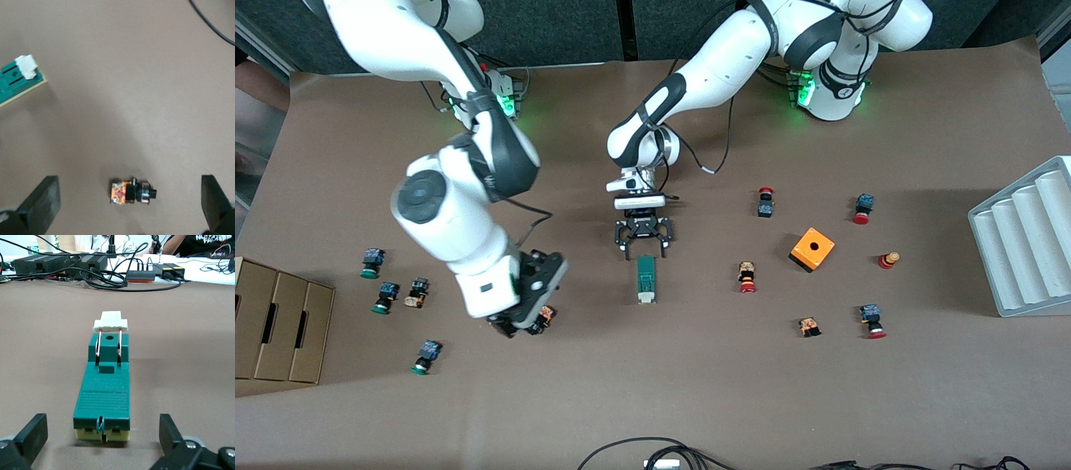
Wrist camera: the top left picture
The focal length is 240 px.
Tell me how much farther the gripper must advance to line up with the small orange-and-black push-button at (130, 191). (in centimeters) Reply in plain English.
I'd say 22.7 cm.

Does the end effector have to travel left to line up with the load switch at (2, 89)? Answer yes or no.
Yes.

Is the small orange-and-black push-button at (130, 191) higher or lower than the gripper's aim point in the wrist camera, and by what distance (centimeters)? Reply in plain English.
Move 12.9 cm down.

